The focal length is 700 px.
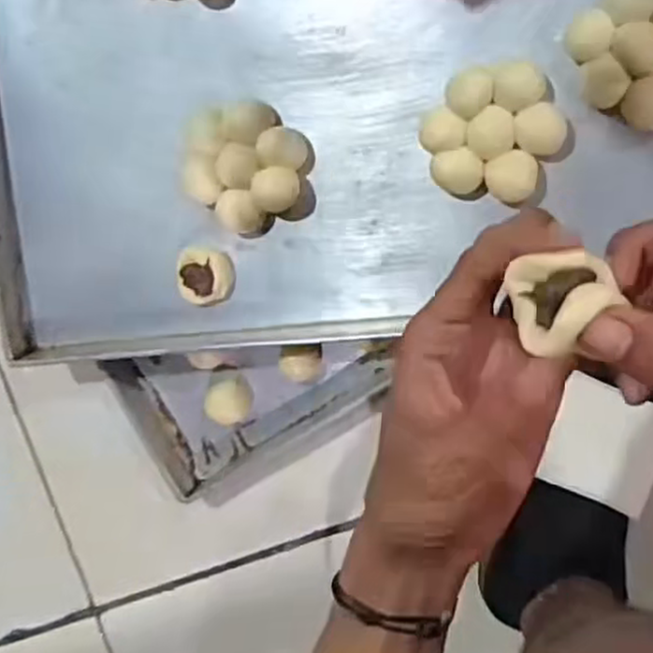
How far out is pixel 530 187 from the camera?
0.520 meters

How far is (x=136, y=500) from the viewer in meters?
0.791

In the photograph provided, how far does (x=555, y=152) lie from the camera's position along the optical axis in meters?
0.510

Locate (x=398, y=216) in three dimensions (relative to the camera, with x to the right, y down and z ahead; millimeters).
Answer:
(61, -95, 578)

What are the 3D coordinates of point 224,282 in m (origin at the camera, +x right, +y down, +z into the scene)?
(-0.083, -0.045, 0.633)

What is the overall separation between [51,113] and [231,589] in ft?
1.518

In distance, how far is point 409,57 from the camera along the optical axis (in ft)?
1.763

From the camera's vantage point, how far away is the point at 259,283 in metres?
0.630

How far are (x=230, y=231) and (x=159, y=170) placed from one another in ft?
0.297

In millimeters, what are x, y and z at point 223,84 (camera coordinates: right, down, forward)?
(-89, -213, 596)

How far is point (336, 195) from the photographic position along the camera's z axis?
58.8 centimetres

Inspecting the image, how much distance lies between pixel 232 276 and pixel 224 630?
1.091 feet

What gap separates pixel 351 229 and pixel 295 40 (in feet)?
0.547

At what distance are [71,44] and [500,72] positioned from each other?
0.386 m

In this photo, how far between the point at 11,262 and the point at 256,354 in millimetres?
236

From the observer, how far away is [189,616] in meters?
0.753

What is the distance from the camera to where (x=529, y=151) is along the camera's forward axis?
0.513m

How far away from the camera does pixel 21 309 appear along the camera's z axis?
2.303 feet
